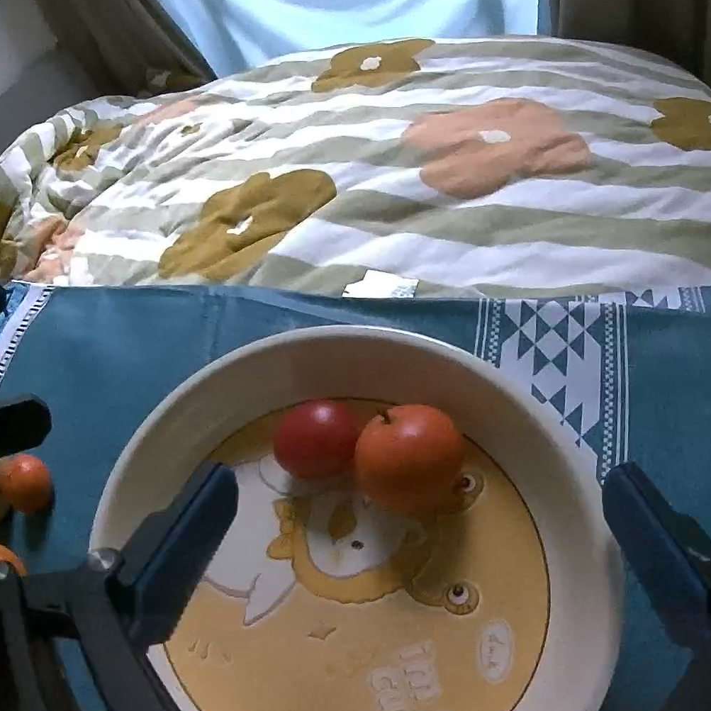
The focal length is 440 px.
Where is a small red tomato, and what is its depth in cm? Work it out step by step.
Location: (315, 439)
Edge pixels: (316, 400), (316, 478)
Size in the image = 478 − 400 = 78 px
Physical size ≈ 3.0 cm
Depth = focal length × physical size ÷ size in the image = 440 × 3.0 ÷ 78 = 16.9 cm
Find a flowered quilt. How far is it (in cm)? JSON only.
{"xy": [504, 167], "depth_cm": 57.0}
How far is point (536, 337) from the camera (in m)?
0.194
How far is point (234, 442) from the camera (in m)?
0.180
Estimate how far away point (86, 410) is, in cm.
21.7
